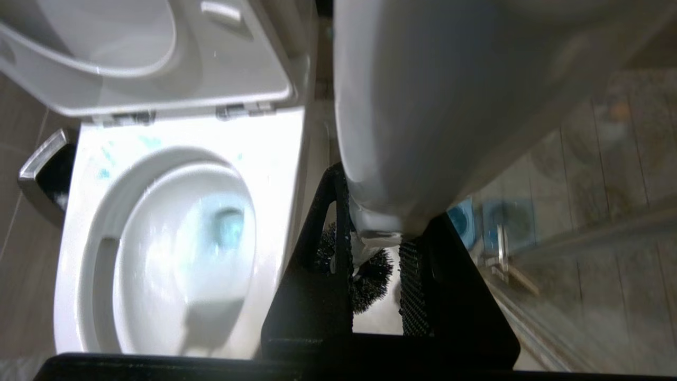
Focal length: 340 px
depth of the surface at (263, 238)
Give it in cm. No need to be exact. Spell it out.

forty-nine centimetres

The surface at (287, 109) is how far from the camera, in cm? No need to be exact. Spell it out.

fifty-three centimetres

Report the depth value at the surface at (562, 284). Give it in cm. No need to be exact. Spell it out.

seventy-four centimetres

How far into the scene is the surface at (117, 195), counting from the camera, in cm? No need to be exact. Spell it out.

fifty-six centimetres

From the camera, how far is the surface at (536, 289), in cm? No need to be exact. Spell it out.

seventy-five centimetres

Which has the lower depth value, the surface at (105, 174) or the surface at (585, 364)?

the surface at (105, 174)

